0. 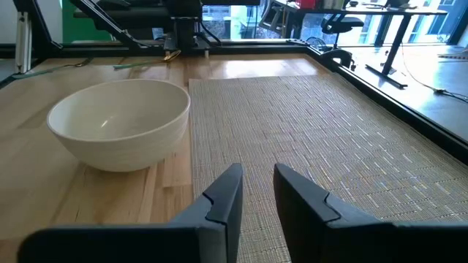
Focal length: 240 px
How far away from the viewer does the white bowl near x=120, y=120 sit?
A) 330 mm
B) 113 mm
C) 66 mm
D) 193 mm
A
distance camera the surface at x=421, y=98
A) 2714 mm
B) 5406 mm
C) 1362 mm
A
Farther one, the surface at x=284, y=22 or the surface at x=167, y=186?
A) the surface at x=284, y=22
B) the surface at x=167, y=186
A
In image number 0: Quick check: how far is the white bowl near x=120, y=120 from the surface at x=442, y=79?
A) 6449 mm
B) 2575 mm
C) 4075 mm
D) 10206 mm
C
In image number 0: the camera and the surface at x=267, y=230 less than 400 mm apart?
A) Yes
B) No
A
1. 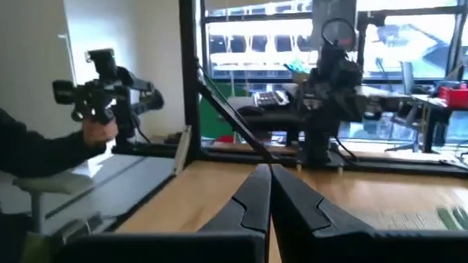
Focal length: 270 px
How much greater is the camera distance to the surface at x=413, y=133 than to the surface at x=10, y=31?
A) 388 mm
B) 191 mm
A
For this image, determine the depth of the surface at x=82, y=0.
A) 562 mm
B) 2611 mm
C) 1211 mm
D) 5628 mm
B
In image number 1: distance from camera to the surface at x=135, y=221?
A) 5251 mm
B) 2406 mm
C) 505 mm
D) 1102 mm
C
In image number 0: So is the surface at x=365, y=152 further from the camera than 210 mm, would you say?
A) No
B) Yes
B
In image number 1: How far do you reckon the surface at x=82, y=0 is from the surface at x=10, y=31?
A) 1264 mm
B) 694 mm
B
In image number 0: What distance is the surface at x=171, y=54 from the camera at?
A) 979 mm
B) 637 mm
B
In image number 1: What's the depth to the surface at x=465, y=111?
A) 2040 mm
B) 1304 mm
A
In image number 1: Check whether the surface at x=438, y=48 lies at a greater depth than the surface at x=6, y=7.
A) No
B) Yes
B
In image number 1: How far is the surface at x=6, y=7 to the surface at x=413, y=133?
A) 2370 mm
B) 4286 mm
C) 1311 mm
B
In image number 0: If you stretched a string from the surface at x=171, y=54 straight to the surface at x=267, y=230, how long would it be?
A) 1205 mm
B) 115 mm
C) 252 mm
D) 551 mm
D
